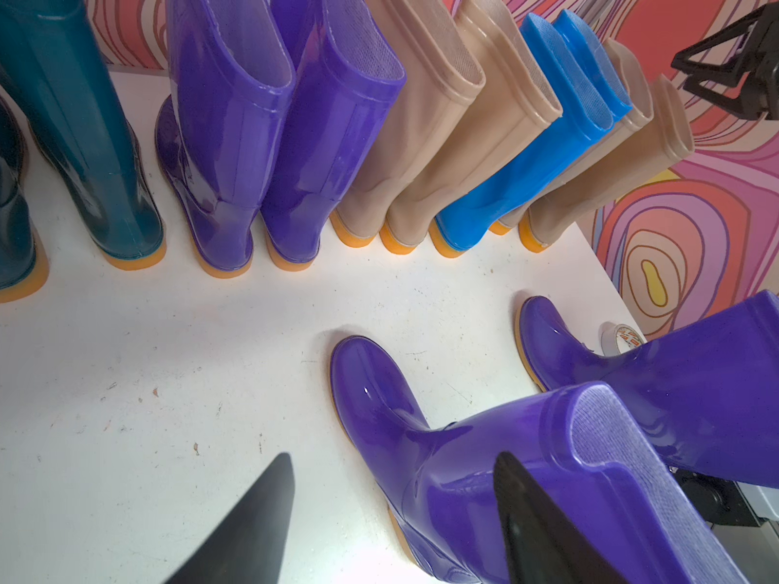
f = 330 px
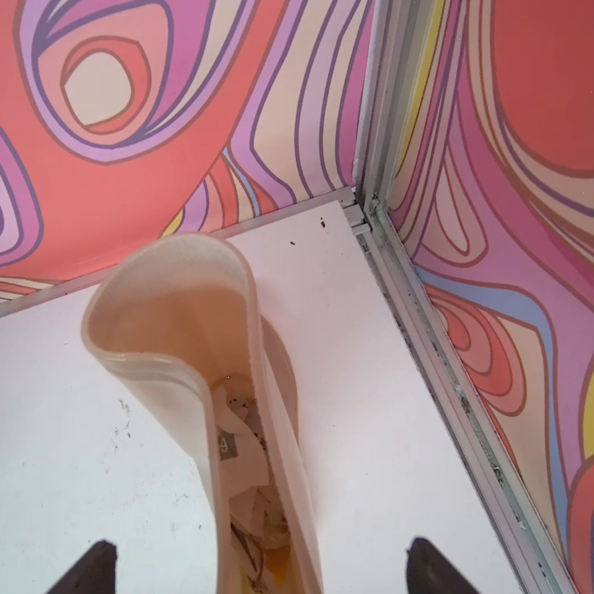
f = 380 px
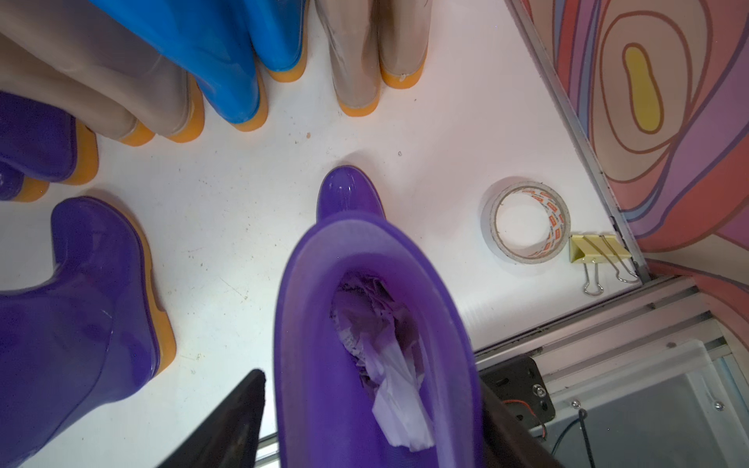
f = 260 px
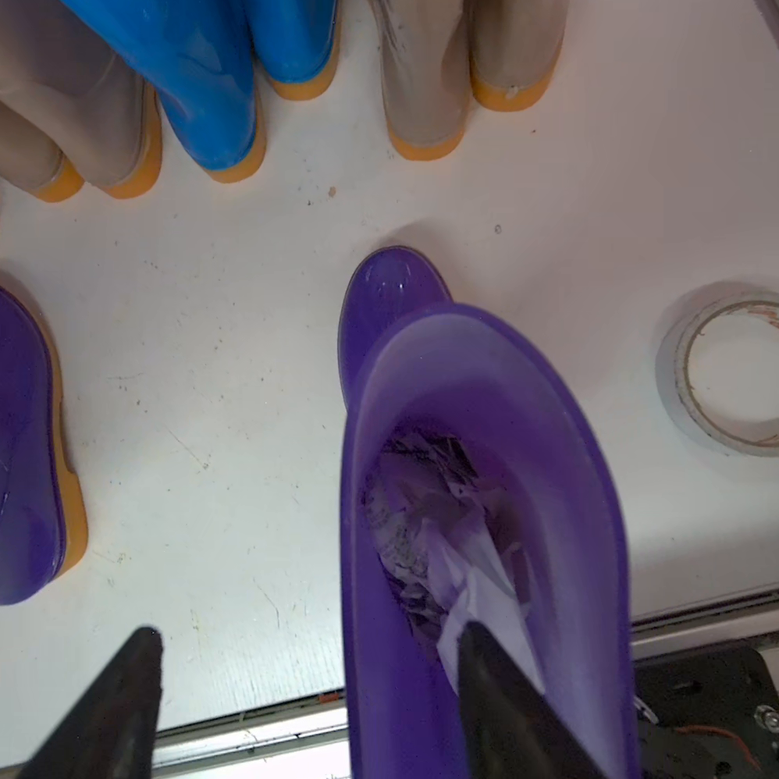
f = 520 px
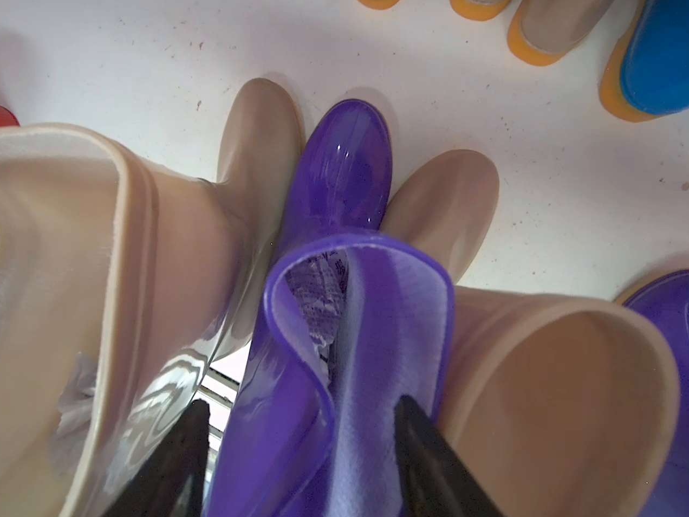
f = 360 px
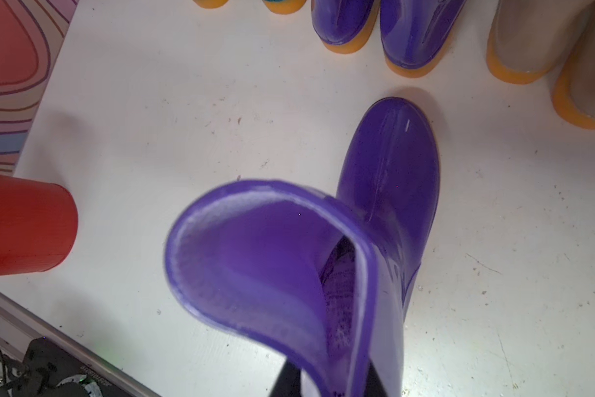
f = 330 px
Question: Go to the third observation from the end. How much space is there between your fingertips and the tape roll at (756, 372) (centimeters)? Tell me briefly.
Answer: approx 36.7 centimetres

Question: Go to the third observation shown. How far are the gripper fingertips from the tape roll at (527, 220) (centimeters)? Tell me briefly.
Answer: 32.2 centimetres from the fingertips.

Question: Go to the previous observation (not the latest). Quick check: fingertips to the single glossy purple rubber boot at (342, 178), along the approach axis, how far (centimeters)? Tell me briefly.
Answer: Around 23.4 centimetres forward.

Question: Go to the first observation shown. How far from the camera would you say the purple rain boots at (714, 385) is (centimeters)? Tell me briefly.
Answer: I'd estimate 32.4 centimetres.

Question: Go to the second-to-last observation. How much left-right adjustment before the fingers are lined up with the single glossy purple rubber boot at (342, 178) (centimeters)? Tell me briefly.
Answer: Roughly 3.0 centimetres to the right.

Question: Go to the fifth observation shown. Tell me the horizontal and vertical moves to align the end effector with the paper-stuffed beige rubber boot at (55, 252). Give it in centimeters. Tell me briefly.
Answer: Just 9.8 centimetres to the left and 1.1 centimetres up.

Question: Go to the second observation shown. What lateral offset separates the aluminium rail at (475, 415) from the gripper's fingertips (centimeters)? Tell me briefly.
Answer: Estimate: 22.2 centimetres to the right.

